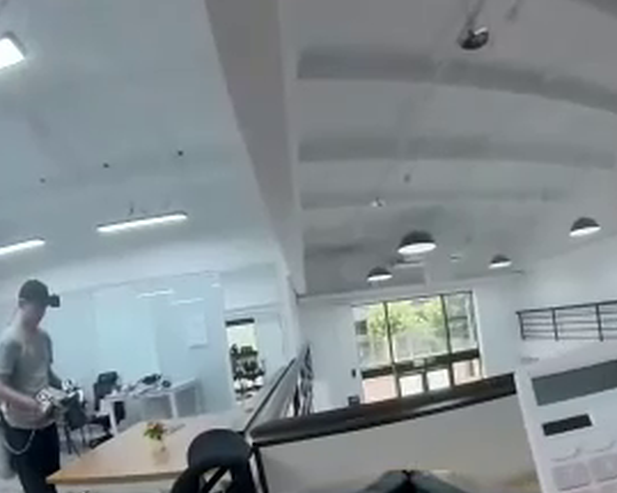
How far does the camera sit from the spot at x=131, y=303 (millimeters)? 5539 millimeters.
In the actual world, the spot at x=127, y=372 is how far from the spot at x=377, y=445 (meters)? 5.550 meters.
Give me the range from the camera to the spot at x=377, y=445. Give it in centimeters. 71.6 centimeters.
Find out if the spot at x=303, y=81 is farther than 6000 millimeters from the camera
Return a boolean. False
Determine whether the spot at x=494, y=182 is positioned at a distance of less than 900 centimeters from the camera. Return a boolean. True
